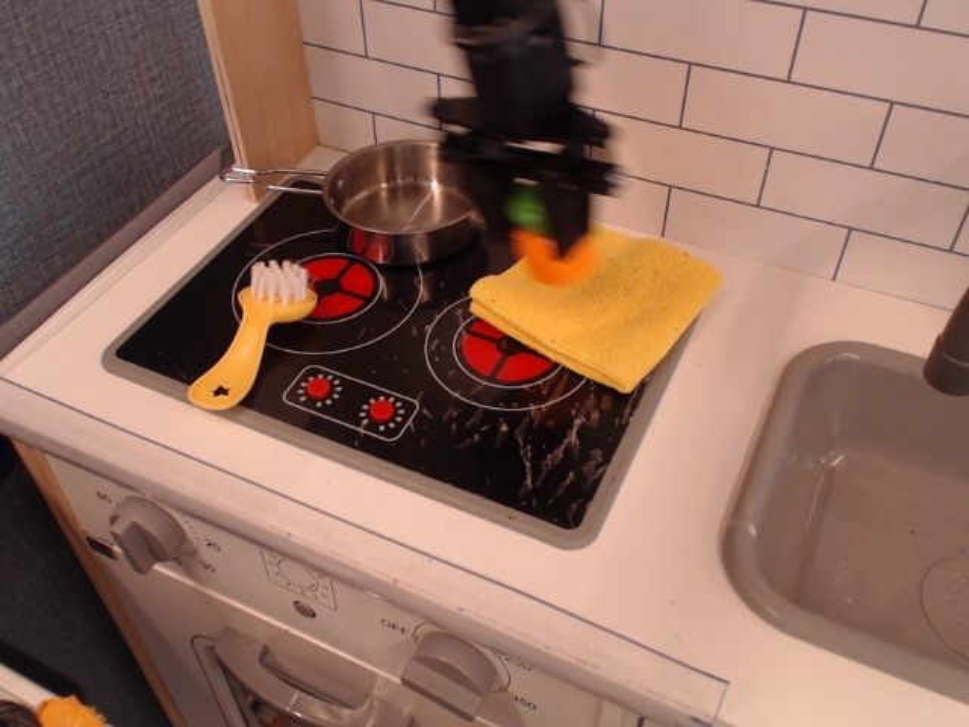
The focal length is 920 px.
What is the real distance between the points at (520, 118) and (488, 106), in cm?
1.7
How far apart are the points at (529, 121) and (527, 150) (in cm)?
2.7
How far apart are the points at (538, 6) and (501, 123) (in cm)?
5.0
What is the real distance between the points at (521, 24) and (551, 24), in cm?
2.4
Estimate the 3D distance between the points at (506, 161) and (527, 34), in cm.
6.7
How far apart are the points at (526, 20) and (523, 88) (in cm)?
2.8
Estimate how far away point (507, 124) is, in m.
0.404
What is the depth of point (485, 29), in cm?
38.0
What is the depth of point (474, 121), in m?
0.421
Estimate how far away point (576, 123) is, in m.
0.398
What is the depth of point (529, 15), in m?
0.382
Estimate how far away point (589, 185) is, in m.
0.402
